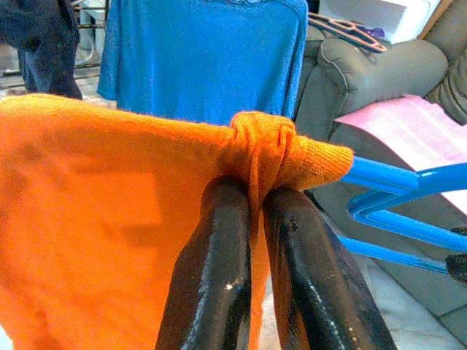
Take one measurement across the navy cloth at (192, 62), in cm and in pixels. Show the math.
Actual size ~ 46.0 cm
Edge pixels: (102, 62), (301, 62)
Size in pixels = 301 - 102 = 199 px
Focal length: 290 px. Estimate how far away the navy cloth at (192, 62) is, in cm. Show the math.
Distance = focal length * actual size / size in pixels = 290 * 46.0 / 199 = 67.0 cm
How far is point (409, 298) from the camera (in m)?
0.958
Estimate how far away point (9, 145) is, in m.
0.096
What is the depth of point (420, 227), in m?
0.150
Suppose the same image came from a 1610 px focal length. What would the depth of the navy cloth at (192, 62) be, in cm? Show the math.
Distance = focal length * actual size / size in pixels = 1610 * 46.0 / 199 = 372.2 cm
